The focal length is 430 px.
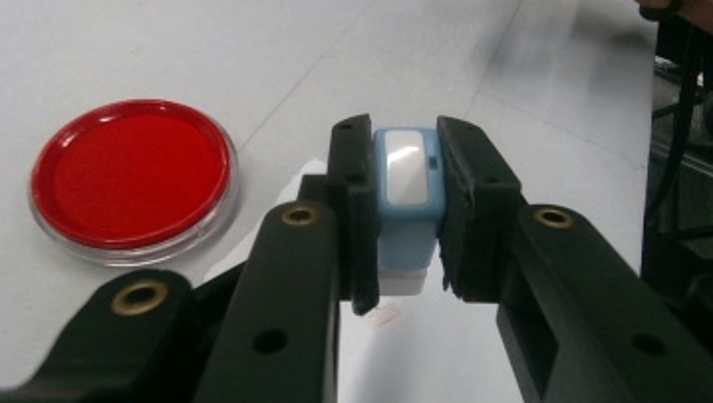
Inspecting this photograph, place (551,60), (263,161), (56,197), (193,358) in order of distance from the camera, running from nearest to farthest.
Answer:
(193,358) < (56,197) < (263,161) < (551,60)

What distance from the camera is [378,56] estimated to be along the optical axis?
0.866ft

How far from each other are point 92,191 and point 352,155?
13.2 centimetres

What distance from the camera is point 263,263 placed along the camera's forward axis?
0.067m

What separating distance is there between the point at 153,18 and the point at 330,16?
10.6 cm

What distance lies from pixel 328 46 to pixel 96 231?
6.51 inches

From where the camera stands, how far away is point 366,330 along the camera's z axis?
172 millimetres

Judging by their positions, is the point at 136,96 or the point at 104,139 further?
the point at 136,96

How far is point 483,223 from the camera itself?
0.083m

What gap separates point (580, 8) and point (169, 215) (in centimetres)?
33.6

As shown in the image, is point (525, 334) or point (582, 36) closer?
point (525, 334)

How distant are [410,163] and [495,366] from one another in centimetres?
11.1

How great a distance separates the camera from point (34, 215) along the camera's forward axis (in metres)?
0.165

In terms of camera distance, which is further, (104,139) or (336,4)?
(336,4)

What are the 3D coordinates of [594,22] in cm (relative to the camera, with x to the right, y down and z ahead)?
(18.4, -13.8, 32.0)

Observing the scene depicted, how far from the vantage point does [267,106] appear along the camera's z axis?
22.9 cm

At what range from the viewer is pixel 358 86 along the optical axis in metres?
0.247

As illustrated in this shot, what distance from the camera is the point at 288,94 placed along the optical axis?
236 millimetres

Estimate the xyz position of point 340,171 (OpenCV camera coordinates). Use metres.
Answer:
(-0.003, -0.006, 0.089)

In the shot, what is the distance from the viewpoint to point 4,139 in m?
0.197

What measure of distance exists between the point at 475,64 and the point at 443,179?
20.0cm

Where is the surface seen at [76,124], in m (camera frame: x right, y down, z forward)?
(-0.120, -0.033, 0.188)

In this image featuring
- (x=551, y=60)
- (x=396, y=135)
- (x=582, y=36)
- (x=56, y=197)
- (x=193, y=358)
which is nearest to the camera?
(x=193, y=358)
